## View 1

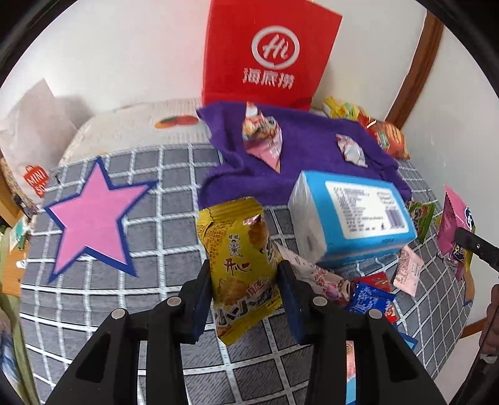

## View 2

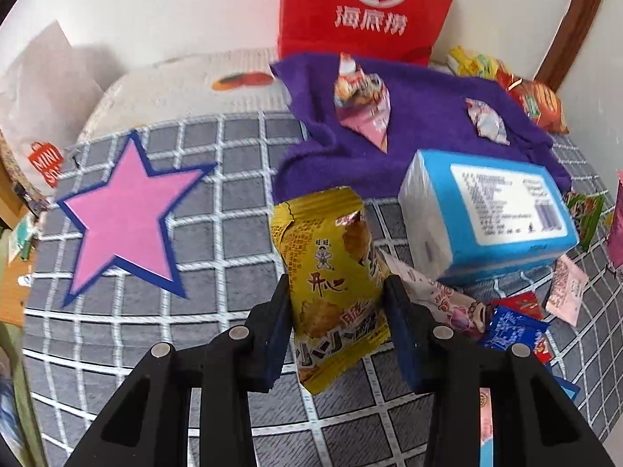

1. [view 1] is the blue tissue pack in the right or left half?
right
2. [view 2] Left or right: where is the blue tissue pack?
right
